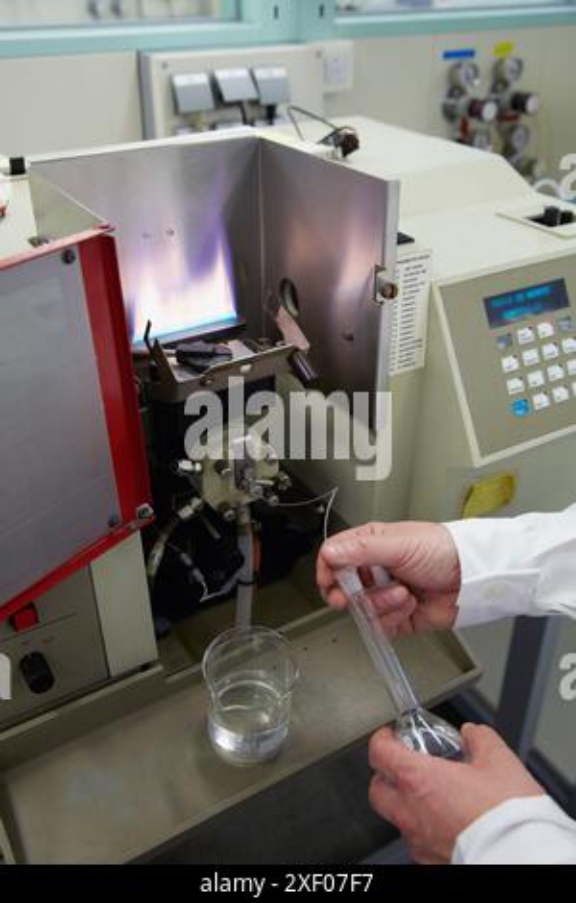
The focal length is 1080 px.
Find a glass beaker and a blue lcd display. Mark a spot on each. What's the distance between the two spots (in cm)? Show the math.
Glass beaker: pixel (248, 692), depth ~ 85.1 cm
Blue lcd display: pixel (527, 302), depth ~ 87.4 cm
Difference across the image ~ 38.2 cm
Depth difference = 87.4 - 85.1 = 2.3 cm
Straight-line distance = sqrt(difference across the image**2 + depth difference**2) = sqrt(38.2**2 + 2.3**2) = 38.3 cm
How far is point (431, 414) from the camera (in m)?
0.863
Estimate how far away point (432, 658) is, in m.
0.870
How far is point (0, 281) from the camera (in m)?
0.607
